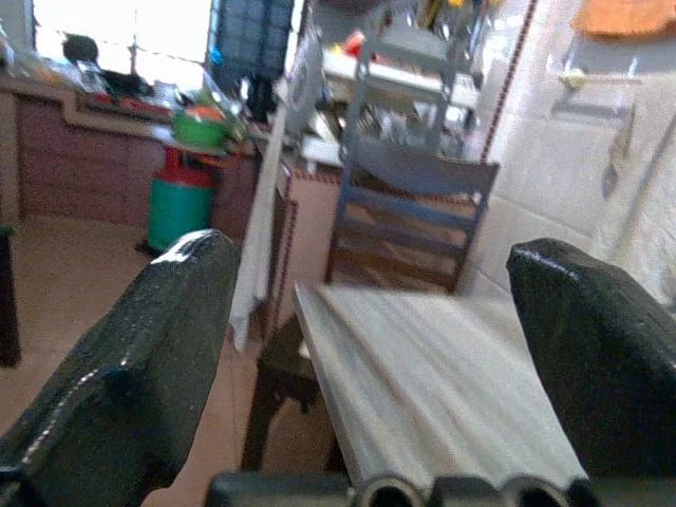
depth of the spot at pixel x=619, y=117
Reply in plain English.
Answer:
Seen from the camera, the spot at pixel x=619, y=117 lies at a depth of 36.2 in.
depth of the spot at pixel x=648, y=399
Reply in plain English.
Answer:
Seen from the camera, the spot at pixel x=648, y=399 lies at a depth of 2.4 in.
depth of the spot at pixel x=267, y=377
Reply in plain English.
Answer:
Seen from the camera, the spot at pixel x=267, y=377 lies at a depth of 32.9 in.
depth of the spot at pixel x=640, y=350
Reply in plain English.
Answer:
Seen from the camera, the spot at pixel x=640, y=350 lies at a depth of 2.5 in.
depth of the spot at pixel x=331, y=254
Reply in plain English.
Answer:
Seen from the camera, the spot at pixel x=331, y=254 lies at a depth of 43.9 in.
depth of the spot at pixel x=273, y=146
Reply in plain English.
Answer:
Seen from the camera, the spot at pixel x=273, y=146 lies at a depth of 49.4 in.
